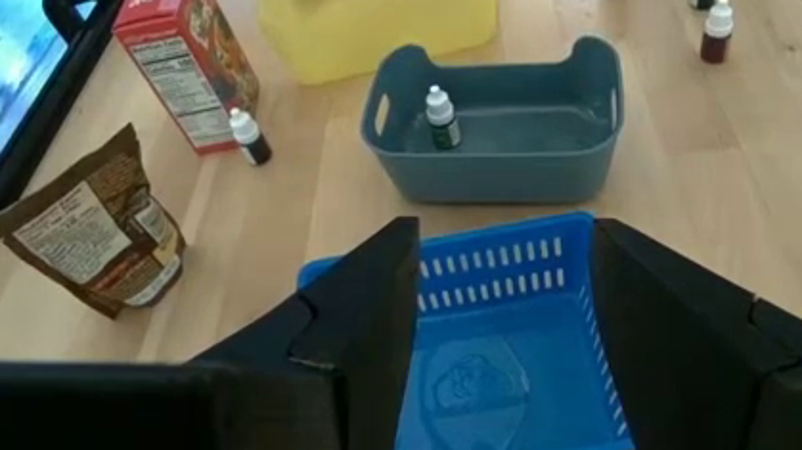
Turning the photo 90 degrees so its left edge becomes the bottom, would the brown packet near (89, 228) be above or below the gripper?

Below.

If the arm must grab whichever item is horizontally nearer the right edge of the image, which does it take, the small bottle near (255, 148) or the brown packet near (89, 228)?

The small bottle.

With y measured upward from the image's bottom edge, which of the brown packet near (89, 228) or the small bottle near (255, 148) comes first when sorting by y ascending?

The brown packet.

